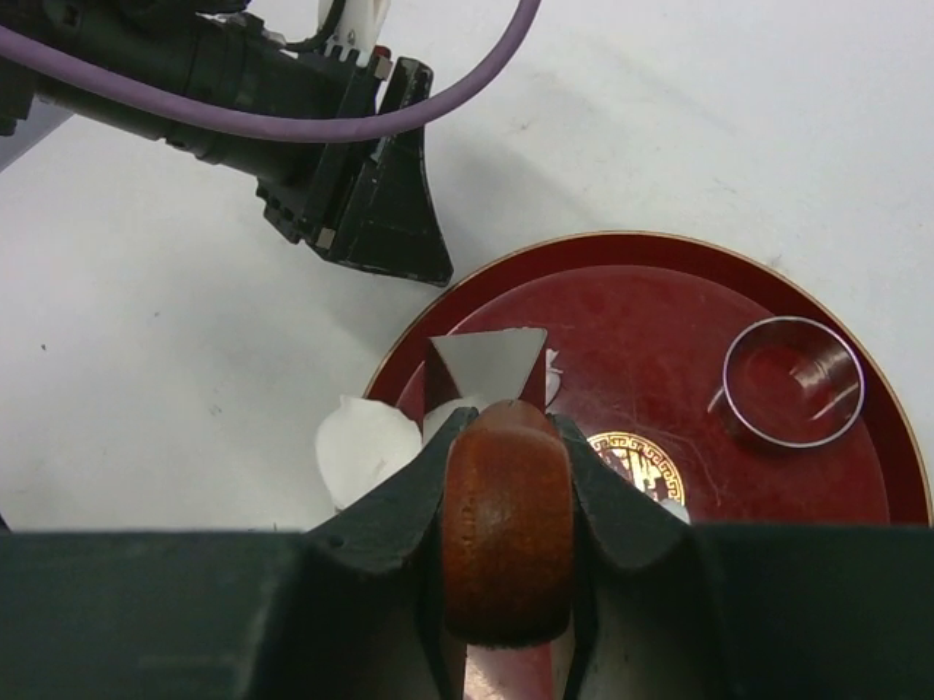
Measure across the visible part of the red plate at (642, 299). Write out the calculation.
Actual size ≈ 26.7 cm
Opposite edges: (448, 290), (921, 461)
Size in pixels = √((921 - 448)² + (461 - 290)²) = 503 px
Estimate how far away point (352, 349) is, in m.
0.398
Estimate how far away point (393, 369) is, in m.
0.370
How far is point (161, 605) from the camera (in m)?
0.031
